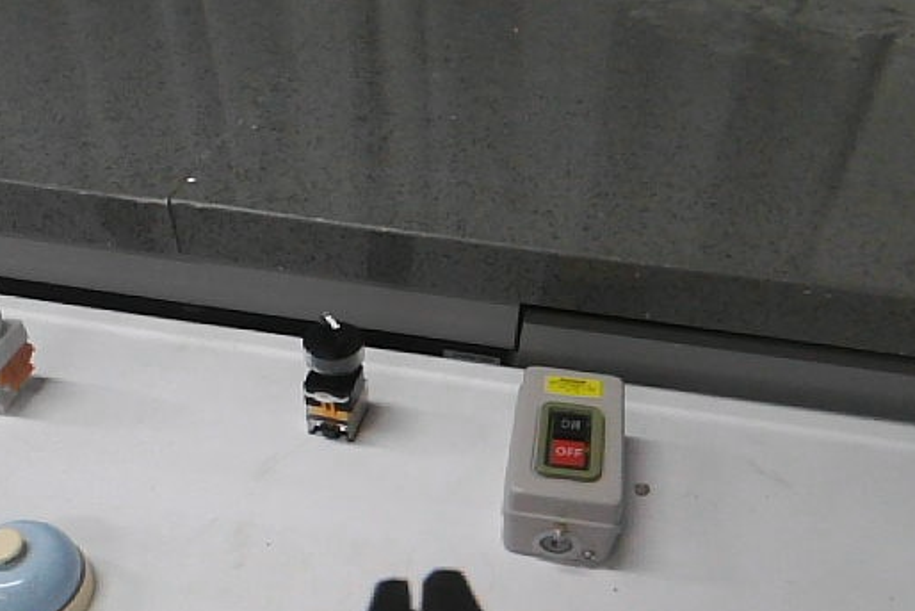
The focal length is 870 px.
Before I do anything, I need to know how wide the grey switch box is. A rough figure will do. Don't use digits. six centimetres
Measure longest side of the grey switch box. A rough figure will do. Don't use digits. eleven centimetres
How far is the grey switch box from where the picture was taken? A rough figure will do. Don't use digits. forty-three centimetres
